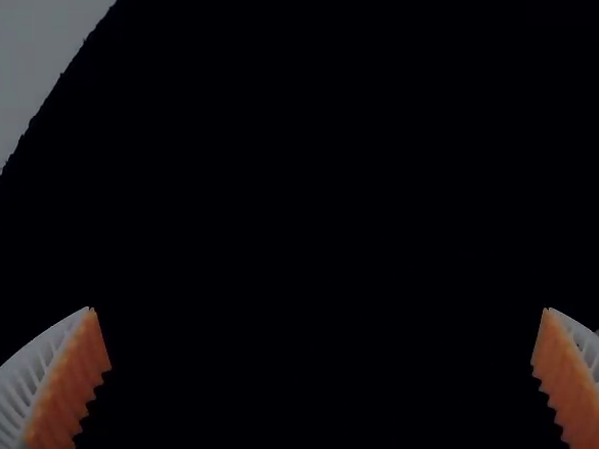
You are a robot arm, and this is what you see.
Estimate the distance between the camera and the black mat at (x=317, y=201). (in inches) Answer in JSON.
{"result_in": 10.2}
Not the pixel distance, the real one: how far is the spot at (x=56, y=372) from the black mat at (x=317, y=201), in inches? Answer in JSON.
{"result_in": 7.1}
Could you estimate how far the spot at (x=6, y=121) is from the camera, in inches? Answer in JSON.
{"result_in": 11.7}
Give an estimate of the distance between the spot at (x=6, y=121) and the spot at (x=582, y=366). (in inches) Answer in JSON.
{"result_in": 12.8}
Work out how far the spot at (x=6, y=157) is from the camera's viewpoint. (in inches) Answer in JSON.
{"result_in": 11.0}
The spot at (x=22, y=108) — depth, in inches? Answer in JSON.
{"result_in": 11.9}
